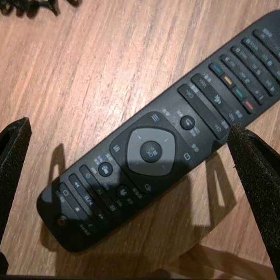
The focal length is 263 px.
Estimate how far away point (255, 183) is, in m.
0.098
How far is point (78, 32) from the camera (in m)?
0.198
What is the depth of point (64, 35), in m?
0.198
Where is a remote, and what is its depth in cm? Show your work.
Location: (157, 151)
Edges: (154, 98), (203, 160)
Apparent size = sqrt((203 - 154)^2 + (160 - 98)^2) = 79 px
True size: about 4.9 cm
Depth = focal length * true size / apparent size = 263 * 4.9 / 79 = 16.3 cm
